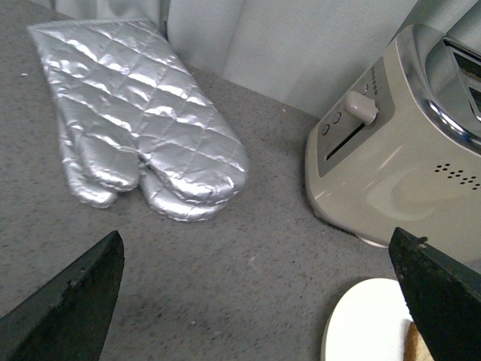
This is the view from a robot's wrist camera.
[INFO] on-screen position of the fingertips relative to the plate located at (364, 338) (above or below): above
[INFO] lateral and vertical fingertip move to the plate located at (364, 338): right by 5.0 inches, then down by 8.6 inches
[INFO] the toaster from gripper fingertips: 8.8 inches
